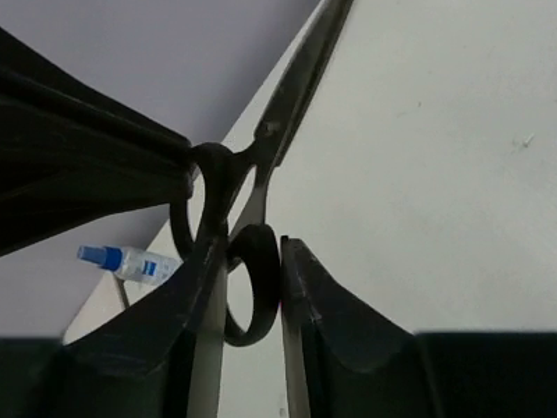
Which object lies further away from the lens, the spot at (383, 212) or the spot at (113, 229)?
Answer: The spot at (113, 229) is the more distant one.
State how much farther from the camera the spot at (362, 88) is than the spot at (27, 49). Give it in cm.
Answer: It's 34.5 cm deeper.
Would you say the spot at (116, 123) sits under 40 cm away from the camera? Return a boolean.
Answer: True
